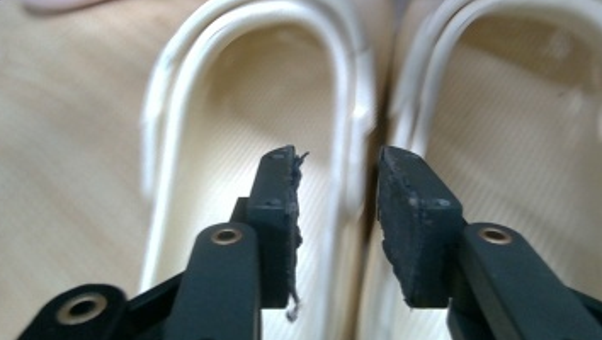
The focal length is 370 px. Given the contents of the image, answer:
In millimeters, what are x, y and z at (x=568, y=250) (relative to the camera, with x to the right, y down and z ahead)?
(127, 38, 172)

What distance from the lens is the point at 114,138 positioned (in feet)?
0.820

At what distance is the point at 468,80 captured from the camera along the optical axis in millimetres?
190

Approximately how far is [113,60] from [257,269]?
0.284m

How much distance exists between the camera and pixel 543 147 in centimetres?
18.1

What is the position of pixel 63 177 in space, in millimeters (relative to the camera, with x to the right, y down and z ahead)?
(-153, 5, 240)

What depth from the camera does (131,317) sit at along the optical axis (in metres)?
0.063

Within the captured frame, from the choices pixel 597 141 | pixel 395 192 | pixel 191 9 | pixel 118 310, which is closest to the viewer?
pixel 118 310

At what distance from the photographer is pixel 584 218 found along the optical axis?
17.1 cm

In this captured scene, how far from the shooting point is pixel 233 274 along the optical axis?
0.204 ft

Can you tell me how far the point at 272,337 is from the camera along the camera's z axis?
0.582 feet

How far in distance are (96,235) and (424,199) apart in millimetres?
204

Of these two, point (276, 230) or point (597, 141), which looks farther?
point (597, 141)

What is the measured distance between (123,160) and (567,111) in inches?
9.99

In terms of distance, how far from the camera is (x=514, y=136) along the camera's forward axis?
0.610ft

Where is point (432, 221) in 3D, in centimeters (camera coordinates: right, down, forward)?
(2.6, 1.0, 7.4)

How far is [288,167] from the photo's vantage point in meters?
0.096

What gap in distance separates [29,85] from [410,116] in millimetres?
290

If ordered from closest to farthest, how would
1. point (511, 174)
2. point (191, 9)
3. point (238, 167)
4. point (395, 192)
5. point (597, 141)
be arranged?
1. point (395, 192)
2. point (597, 141)
3. point (511, 174)
4. point (238, 167)
5. point (191, 9)

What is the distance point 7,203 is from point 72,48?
138 mm

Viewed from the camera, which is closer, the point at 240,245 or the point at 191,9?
the point at 240,245

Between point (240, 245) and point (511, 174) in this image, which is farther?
point (511, 174)
